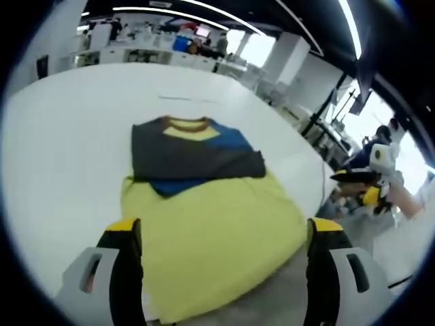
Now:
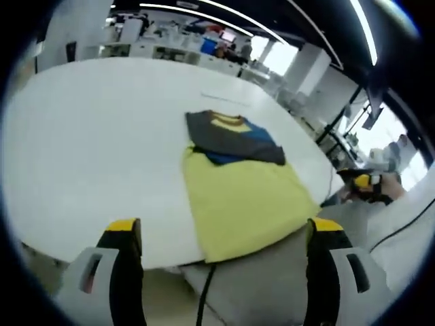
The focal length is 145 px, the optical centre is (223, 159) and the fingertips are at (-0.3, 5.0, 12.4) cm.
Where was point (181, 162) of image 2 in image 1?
[119, 200]
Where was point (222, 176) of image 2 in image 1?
[173, 211]
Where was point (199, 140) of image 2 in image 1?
[142, 163]
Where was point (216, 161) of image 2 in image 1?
[165, 191]
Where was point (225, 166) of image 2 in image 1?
[178, 196]
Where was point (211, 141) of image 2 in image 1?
[159, 163]
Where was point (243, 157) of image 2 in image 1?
[205, 177]
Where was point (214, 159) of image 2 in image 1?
[162, 188]
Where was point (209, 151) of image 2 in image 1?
[154, 178]
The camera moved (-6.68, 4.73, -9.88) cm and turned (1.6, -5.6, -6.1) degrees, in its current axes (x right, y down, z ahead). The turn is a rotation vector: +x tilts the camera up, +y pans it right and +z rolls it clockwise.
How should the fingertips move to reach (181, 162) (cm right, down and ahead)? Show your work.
Same point in image 1: (119, 200)
Lens distortion: too large to triangulate
Estimated depth: about 29.4 cm
Right of the camera = (x - centre x) * depth / focal length = (181 - 223) * 29.4 / 145 = -8.5 cm
Down from the camera = (y - centre y) * depth / focal length = (162 - 159) * 29.4 / 145 = 0.6 cm
From the fingertips = (right, down, depth) - fingertips = (-8.5, 0.6, 29.4) - (-0.3, 5.0, 12.4) = (-8.2, -4.4, 17.0) cm
Would the fingertips close on that exact spot? no
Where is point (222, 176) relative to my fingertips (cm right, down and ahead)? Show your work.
Same point in image 1: (173, 211)
Lens distortion: too large to triangulate
Estimated depth: about 31.1 cm
Right of the camera = (x - centre x) * depth / focal length = (222 - 223) * 31.1 / 145 = -0.2 cm
Down from the camera = (y - centre y) * depth / focal length = (176 - 159) * 31.1 / 145 = 3.6 cm
From the fingertips = (right, down, depth) - fingertips = (-0.2, 3.6, 31.1) - (-0.3, 5.0, 12.4) = (0.1, -1.4, 18.7) cm
Would the fingertips close on that exact spot? no
